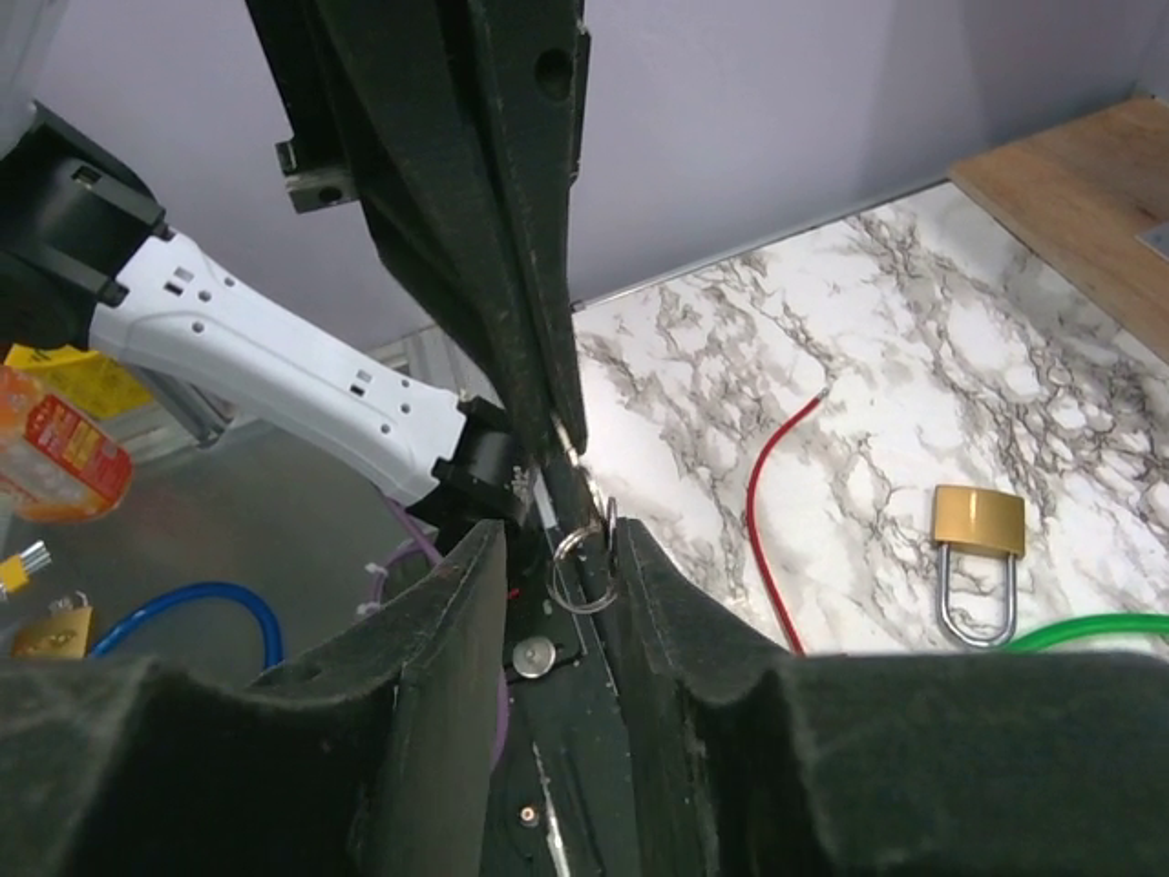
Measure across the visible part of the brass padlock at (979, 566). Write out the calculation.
Actual size: about 4.8 cm
Edges: (937, 566), (1014, 566)
Apparent size = 1014 - 937 = 77 px
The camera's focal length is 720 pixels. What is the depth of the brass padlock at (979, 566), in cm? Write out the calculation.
Depth = focal length * actual size / apparent size = 720 * 4.8 / 77 = 44.9 cm
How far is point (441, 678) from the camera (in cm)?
8.1
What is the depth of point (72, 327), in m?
0.34
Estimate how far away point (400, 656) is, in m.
0.08
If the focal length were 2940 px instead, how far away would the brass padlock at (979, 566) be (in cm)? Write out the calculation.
Depth = focal length * actual size / apparent size = 2940 * 4.8 / 77 = 183.3 cm
